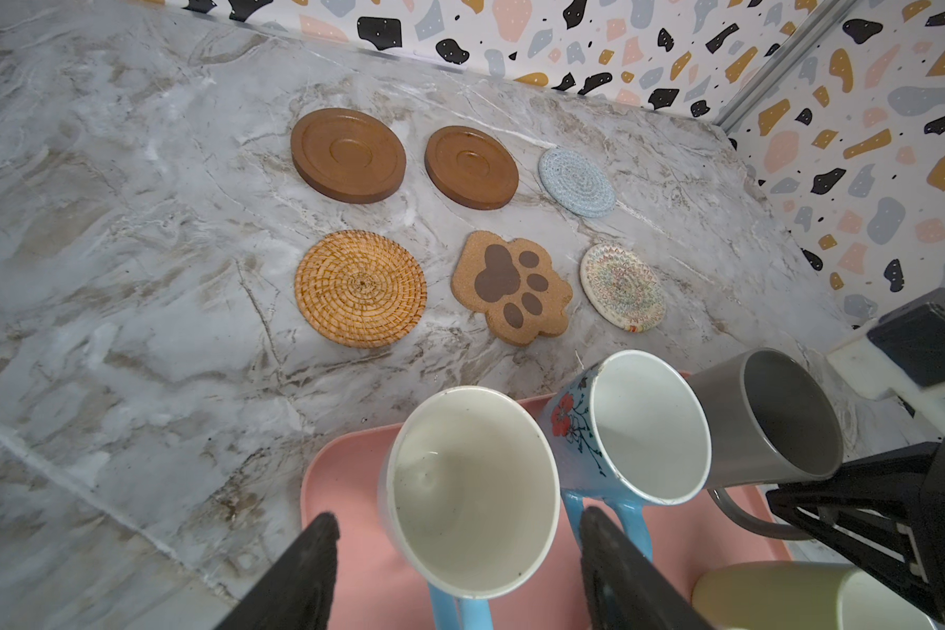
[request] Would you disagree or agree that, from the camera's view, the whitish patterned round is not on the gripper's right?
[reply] disagree
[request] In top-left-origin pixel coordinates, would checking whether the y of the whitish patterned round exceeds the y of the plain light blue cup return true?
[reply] no
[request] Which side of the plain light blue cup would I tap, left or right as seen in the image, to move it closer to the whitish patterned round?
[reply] left
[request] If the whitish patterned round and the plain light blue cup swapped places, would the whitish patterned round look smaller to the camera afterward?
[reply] no
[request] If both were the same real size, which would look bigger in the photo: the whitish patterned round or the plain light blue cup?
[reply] the plain light blue cup
